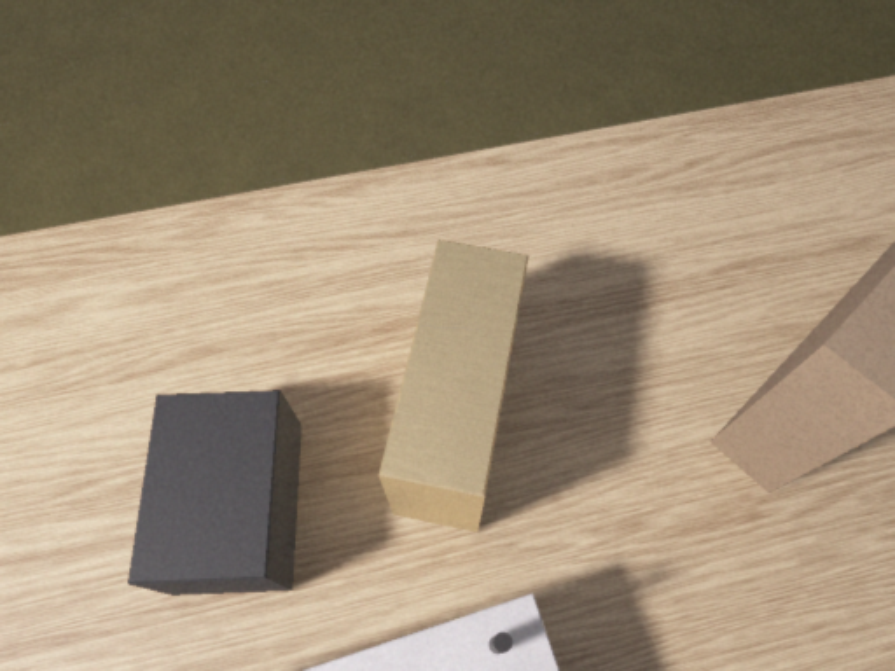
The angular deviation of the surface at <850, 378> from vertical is 1°.
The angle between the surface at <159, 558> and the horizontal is 0°.
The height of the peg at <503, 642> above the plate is 1 inch.
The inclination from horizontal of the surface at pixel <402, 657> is 0°.
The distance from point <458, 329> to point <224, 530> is 4 inches.
